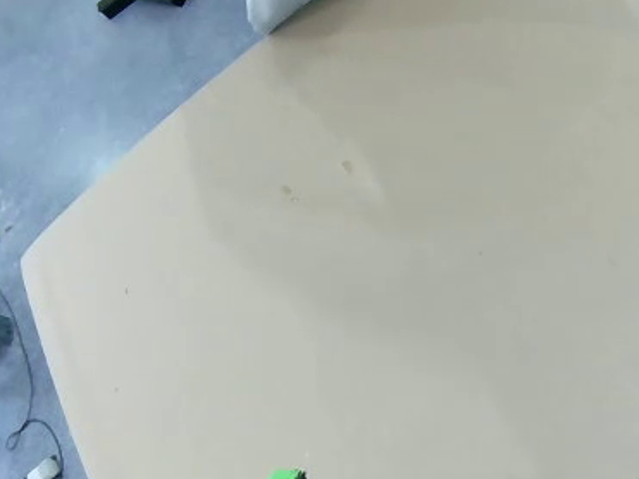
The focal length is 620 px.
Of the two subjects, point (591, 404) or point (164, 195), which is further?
point (164, 195)

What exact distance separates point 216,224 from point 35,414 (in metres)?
1.569

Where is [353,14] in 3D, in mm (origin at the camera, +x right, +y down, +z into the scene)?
(30, -215, 570)

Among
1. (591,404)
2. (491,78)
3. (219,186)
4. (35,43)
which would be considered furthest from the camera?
(35,43)

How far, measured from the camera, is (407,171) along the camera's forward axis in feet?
1.626

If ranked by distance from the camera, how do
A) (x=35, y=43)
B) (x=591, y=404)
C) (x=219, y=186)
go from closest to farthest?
(x=591, y=404), (x=219, y=186), (x=35, y=43)

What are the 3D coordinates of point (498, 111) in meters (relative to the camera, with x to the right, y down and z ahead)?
(0.142, -0.104, 0.478)

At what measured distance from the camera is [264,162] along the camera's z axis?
560mm

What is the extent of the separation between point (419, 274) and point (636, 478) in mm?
218

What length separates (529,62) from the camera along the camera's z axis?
18.82 inches

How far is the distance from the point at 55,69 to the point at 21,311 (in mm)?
963

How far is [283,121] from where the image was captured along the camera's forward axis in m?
0.565

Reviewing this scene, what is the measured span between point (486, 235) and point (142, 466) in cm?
36.0

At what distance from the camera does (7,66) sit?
2.469 meters

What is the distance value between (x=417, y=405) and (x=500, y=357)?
7.0 cm

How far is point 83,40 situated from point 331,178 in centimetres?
209.5

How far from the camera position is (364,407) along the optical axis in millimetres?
453

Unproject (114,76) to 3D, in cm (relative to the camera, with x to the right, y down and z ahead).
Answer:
(-72.8, -57.8, 208.1)

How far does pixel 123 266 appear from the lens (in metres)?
0.599

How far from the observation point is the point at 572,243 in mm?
422

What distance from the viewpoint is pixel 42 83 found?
2.283 meters

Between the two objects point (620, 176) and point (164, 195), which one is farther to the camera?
point (164, 195)

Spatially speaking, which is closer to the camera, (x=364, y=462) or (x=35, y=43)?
(x=364, y=462)
